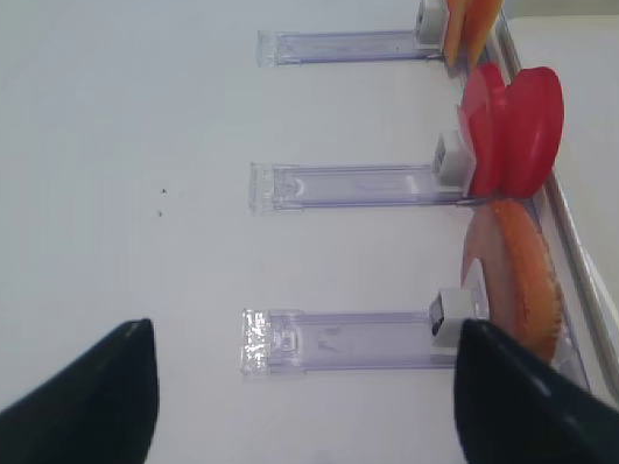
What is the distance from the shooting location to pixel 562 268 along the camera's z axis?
357 mm

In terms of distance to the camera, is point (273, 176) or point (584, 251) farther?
point (273, 176)

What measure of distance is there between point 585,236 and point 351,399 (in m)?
0.186

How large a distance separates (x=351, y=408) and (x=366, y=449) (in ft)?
0.071

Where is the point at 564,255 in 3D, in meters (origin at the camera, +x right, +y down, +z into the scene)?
(0.159, 0.015, 0.361)

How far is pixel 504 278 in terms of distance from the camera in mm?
258

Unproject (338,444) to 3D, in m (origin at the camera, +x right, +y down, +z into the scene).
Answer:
(0.015, 0.111, 0.304)

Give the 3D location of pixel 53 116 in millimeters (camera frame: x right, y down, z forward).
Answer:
(-203, -92, 448)

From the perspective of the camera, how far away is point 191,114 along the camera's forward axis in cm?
44.5

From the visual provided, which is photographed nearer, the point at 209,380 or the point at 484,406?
the point at 484,406

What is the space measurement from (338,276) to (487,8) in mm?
233

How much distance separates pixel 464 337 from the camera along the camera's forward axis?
0.367 ft

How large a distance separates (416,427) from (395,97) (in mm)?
252

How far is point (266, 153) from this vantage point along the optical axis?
0.419 meters

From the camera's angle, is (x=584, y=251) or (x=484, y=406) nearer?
(x=484, y=406)

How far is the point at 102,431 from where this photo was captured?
9.3 cm

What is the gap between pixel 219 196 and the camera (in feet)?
1.305

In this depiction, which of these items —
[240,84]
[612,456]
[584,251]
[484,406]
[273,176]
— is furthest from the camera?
[240,84]

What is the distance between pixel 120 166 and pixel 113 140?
2.8cm

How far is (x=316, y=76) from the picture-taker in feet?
1.527

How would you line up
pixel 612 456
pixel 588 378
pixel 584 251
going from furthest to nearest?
pixel 584 251 → pixel 588 378 → pixel 612 456

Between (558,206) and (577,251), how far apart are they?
1.21 inches

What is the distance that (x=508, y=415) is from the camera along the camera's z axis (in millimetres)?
94
